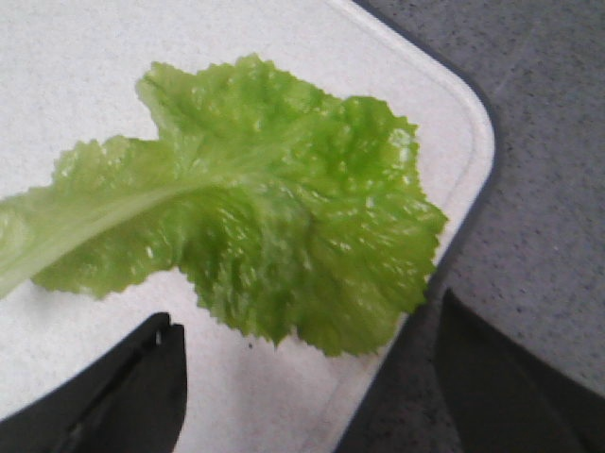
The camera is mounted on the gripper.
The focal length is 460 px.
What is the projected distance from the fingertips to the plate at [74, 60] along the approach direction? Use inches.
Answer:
4.0
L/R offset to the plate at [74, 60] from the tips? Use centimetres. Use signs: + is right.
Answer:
-9.5
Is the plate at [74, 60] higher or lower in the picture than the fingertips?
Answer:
higher
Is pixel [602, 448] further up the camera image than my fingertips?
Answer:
no
